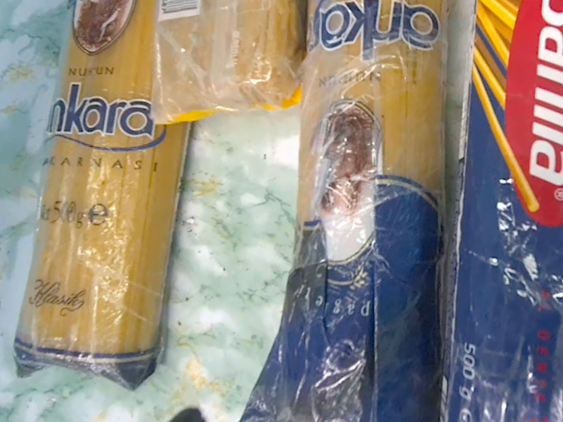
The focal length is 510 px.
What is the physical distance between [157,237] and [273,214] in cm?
6.1

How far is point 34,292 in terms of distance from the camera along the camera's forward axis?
11.49 inches

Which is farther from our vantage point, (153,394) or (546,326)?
(153,394)

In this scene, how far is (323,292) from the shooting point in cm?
18.8

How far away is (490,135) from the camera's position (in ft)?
0.486

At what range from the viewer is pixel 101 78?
0.928ft

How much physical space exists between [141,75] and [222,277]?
0.101m

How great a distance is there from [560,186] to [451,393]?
7.0 centimetres

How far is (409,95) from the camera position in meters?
0.181

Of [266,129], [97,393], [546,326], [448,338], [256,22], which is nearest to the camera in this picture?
[546,326]

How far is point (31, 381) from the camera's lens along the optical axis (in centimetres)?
34.9

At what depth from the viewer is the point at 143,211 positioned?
274mm

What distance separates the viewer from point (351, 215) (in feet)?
0.606

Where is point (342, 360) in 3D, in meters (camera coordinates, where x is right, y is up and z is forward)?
(0.022, -0.047, 0.179)

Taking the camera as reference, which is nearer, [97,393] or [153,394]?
[153,394]

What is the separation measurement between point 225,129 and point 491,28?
156mm

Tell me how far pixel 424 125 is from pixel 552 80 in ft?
0.180

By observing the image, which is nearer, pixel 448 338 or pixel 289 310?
pixel 448 338

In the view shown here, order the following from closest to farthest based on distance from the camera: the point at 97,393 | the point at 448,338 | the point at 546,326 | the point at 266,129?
the point at 546,326 < the point at 448,338 < the point at 266,129 < the point at 97,393

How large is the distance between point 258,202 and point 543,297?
0.495 feet

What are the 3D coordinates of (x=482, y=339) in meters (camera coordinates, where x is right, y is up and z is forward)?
(0.060, -0.037, 0.147)

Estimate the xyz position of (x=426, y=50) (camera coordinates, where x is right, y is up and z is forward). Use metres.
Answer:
(0.055, 0.057, 0.182)

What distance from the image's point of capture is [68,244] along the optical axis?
28.3 centimetres
